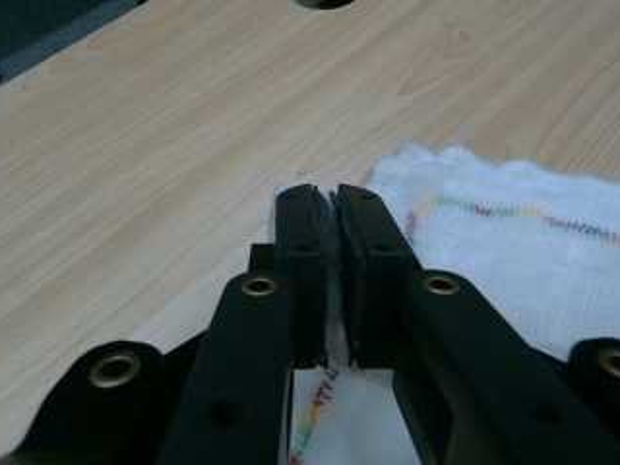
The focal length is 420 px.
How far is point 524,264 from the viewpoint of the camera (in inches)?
6.95

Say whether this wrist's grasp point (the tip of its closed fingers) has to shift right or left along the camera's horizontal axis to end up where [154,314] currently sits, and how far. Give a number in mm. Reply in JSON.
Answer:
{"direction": "left", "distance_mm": 71}

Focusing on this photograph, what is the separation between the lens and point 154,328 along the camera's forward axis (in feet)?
0.554

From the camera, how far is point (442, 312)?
6.6 cm

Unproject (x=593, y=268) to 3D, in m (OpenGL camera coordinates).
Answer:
(0.115, -0.015, -0.174)

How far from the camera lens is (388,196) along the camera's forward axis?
0.640ft

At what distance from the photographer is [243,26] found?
10.41 inches

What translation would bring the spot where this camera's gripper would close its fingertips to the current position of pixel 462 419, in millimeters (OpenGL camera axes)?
(14, -22, 57)

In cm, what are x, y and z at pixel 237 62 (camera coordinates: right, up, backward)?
(-4.3, 10.0, -24.7)

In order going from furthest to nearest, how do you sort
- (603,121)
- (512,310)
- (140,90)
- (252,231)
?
1. (140,90)
2. (603,121)
3. (252,231)
4. (512,310)

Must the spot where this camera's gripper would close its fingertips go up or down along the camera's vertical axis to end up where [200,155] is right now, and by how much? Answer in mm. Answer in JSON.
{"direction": "up", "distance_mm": 41}

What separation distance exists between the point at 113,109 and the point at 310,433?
0.651 feet

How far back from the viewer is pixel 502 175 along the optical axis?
0.198 m

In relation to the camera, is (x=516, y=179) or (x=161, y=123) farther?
(x=161, y=123)

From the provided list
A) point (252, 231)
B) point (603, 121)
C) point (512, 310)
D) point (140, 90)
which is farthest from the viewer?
point (140, 90)

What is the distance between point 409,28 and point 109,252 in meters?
0.213

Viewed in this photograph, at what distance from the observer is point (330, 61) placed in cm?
24.4

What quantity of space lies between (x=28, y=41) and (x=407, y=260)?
1.725 metres

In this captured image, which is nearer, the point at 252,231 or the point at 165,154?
the point at 252,231

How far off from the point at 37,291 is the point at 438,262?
173 mm

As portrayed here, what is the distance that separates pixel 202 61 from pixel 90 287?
0.149 metres

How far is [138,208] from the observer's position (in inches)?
7.82

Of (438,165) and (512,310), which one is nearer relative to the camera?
(512,310)

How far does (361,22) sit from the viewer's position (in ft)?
0.856

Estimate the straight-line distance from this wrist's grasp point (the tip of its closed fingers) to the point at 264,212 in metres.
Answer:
0.088

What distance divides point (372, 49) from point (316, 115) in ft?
0.201

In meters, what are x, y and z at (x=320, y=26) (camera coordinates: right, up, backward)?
(0.007, 0.128, -0.261)
